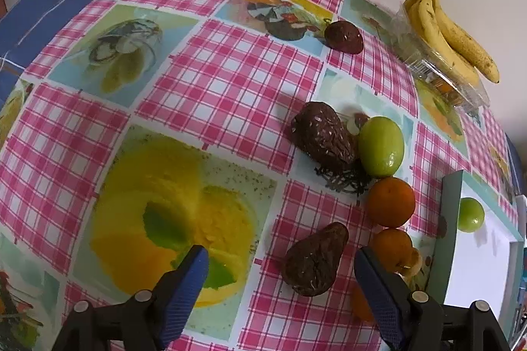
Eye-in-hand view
Q1. What gripper opening do I need for the dark avocado? Answer in centimetres.
A1. The dark avocado has a width of 3.1 cm.

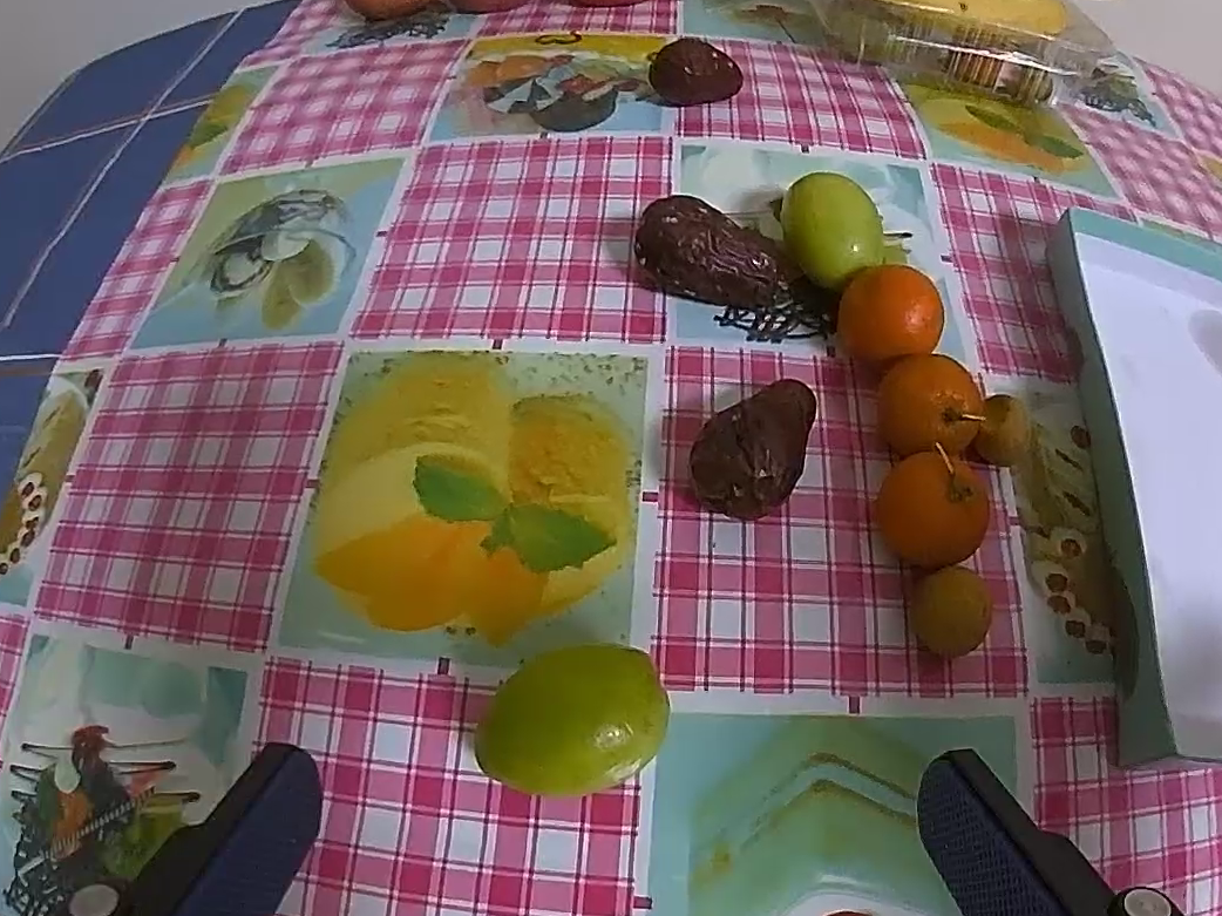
Q2. What gripper opening do I need for the green fruit @ (572,718)? Answer in centimetres.
A2. The green fruit @ (572,718) has a width of 5.1 cm.

